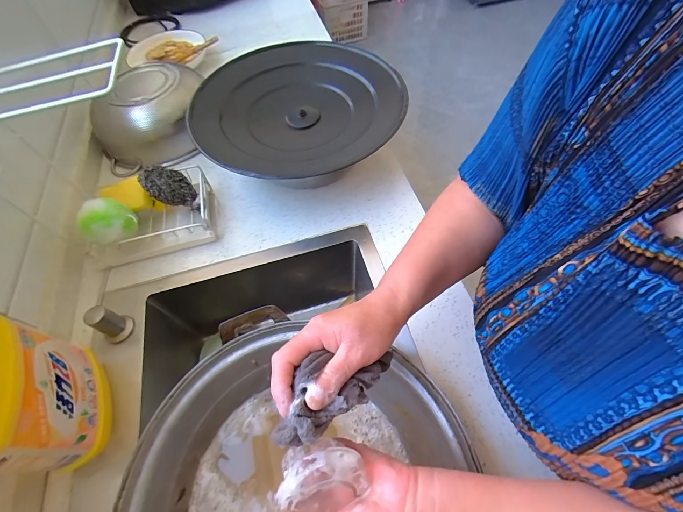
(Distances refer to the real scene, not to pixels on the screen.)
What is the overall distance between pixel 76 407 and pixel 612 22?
546 mm

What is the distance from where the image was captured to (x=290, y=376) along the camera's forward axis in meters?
0.252

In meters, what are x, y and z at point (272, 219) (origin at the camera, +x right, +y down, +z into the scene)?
(-0.121, -0.065, 0.569)

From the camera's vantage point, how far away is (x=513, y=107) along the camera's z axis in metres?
0.259

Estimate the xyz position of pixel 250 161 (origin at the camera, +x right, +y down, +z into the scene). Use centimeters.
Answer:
(-13.8, -14.4, 48.7)

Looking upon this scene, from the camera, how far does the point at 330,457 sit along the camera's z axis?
24.0cm

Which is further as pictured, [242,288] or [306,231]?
[242,288]

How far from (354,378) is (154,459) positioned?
29.5cm

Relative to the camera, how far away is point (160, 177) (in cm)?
52.0

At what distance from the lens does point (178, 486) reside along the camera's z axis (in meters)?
0.398

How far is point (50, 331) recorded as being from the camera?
452 mm

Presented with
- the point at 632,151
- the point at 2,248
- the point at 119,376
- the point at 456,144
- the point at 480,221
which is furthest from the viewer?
the point at 456,144

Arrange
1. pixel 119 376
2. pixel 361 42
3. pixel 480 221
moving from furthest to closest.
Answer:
pixel 361 42 → pixel 119 376 → pixel 480 221

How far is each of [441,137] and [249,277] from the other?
1.545m

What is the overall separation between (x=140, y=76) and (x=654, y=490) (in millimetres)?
924

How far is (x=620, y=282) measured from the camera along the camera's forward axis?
0.185m

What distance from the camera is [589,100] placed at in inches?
7.70

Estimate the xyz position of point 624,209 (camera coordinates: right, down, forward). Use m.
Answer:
(0.165, -0.027, 0.188)

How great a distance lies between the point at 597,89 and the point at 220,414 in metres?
0.509

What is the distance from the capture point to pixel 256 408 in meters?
0.453

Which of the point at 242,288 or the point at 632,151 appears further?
the point at 242,288

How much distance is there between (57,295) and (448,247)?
0.548 metres

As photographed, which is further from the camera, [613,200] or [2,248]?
[2,248]
